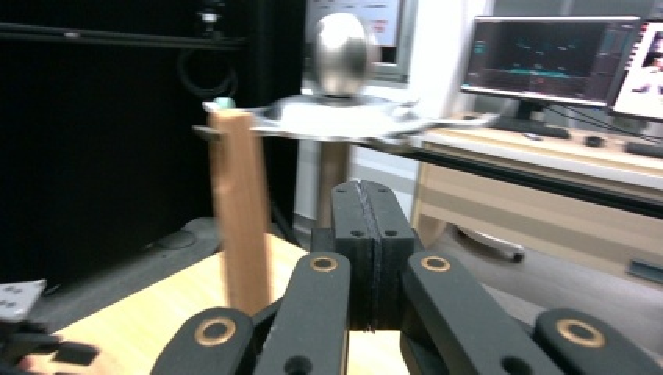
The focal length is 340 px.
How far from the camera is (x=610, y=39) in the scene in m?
1.327

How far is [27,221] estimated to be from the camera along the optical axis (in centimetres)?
121.7

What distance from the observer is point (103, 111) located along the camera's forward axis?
1299mm

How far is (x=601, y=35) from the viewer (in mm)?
1339

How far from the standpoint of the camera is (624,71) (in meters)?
1.323

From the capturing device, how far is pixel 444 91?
156.7 cm

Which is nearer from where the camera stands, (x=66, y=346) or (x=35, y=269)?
(x=66, y=346)

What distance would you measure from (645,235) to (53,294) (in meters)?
2.244

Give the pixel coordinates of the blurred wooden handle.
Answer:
[238,211]

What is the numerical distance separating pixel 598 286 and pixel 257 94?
189.9 cm

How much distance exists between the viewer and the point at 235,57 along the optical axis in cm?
156.9

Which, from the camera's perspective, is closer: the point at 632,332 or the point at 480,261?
the point at 632,332

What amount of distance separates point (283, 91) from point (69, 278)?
1.218 metres

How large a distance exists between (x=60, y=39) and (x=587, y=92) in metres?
1.938

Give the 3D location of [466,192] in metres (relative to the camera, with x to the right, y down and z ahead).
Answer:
(0.589, 0.025, 1.469)

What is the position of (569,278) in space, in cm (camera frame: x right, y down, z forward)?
(122.2, 46.9, 172.2)

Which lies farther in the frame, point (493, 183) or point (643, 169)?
point (493, 183)

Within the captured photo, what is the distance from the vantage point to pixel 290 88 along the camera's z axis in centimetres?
158.0

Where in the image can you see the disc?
(336, 117)
